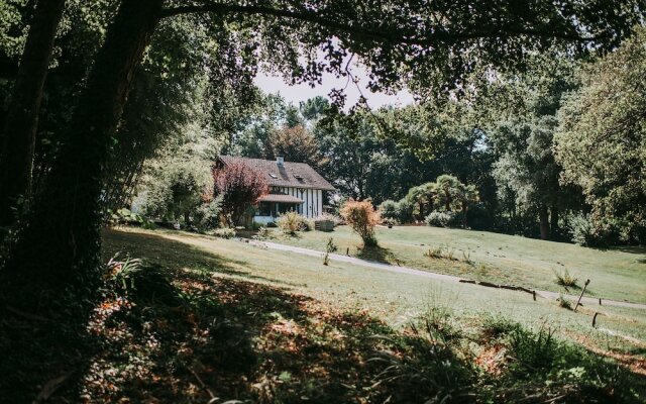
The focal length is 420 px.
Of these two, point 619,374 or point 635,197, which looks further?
point 635,197

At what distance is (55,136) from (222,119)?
5.87 meters

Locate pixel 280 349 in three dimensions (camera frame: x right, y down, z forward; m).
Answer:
(-0.47, 1.61, 4.59)

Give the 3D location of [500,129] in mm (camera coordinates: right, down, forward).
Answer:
(19587, -7980, 46656)

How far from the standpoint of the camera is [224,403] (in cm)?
313

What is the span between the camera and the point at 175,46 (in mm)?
8836

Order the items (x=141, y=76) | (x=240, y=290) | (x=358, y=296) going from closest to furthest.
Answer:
(x=240, y=290), (x=358, y=296), (x=141, y=76)

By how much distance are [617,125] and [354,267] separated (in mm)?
12331

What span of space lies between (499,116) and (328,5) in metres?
4.79

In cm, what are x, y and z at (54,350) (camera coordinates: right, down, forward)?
(-232, 128, 364)

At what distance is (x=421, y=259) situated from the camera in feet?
78.7

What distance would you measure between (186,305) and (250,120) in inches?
2822

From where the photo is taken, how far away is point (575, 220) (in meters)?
39.1

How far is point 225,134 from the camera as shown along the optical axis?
11.1 metres

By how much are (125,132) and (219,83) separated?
8529mm

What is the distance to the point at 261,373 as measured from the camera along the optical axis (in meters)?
4.02

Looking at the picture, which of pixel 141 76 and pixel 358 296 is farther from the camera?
pixel 141 76

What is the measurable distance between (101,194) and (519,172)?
46180mm

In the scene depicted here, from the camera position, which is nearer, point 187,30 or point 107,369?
point 107,369

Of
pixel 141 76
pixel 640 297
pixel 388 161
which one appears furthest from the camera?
pixel 388 161

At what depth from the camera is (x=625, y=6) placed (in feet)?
21.0

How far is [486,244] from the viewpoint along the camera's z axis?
34312mm

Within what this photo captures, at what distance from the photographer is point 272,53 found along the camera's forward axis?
31.8 feet
